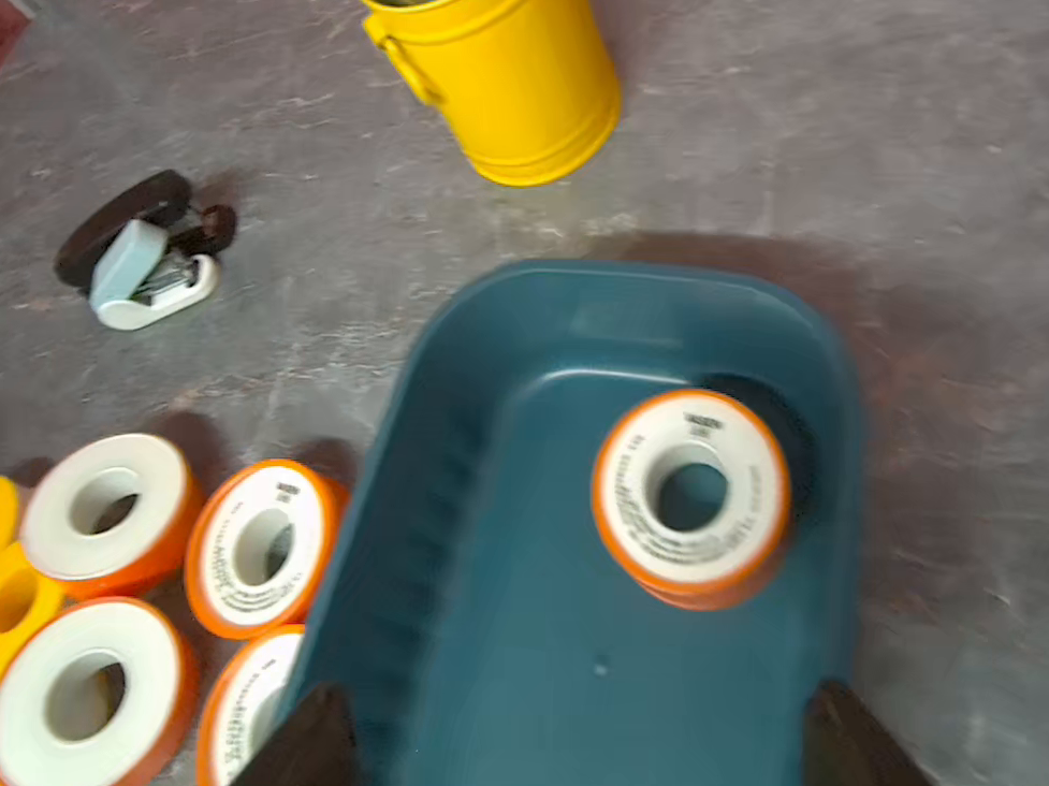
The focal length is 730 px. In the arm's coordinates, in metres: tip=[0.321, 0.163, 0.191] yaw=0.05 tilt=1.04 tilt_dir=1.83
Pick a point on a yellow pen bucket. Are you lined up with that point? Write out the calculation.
Yellow pen bucket: at (497, 53)
Spot straight below the gripper: (747, 766)
Offset right in the image: about -0.066 m
Offset up in the image: about 0.247 m
Image right, in the arm's axes = (cos(yaw), sin(yaw)) = (cos(0.05), sin(0.05)) = (0.999, 0.050)
Image up, in the arm's axes = (-sin(yaw), cos(yaw)) = (-0.050, 0.999)
Move = offset right * image right + offset up * image up = -0.066 * (0.999, 0.050) + 0.247 * (-0.050, 0.999) = (-0.078, 0.243) m
Goal = tip + move = (0.321, 0.163) + (-0.078, 0.243) = (0.243, 0.406) m
Length of the move = sqrt((-0.078)^2 + 0.243^2) = 0.255 m
Lined up (within 0.02 m)? 0.255 >= 0.02, so no
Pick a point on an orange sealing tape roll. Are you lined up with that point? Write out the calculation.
Orange sealing tape roll: at (261, 550)
Spot straight below the gripper: (747, 766)
Offset right in the image: about -0.208 m
Offset up in the image: about 0.080 m
Image right, in the arm's axes = (cos(yaw), sin(yaw)) = (cos(0.05), sin(0.05)) = (0.999, 0.050)
Image up, in the arm's axes = (-sin(yaw), cos(yaw)) = (-0.050, 0.999)
Move = offset right * image right + offset up * image up = -0.208 * (0.999, 0.050) + 0.080 * (-0.050, 0.999) = (-0.212, 0.070) m
Goal = tip + move = (0.321, 0.163) + (-0.212, 0.070) = (0.109, 0.233) m
Length of the move = sqrt((-0.212)^2 + 0.070^2) = 0.223 m
Lined up (within 0.02 m)? 0.223 >= 0.02, so no
